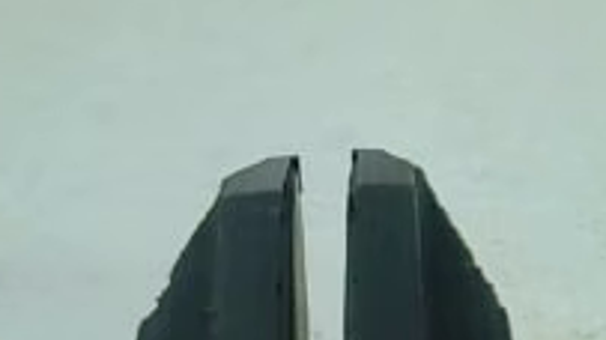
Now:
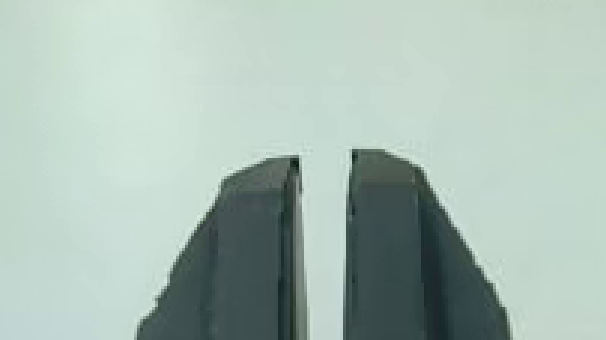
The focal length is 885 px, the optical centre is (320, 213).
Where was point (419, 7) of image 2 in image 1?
out of view
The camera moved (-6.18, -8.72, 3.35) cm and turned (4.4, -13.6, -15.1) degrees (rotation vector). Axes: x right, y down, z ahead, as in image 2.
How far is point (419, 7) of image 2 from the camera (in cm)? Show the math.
In image 1: out of view, so can't triangulate
Depth by eye ≈ 49.9 cm
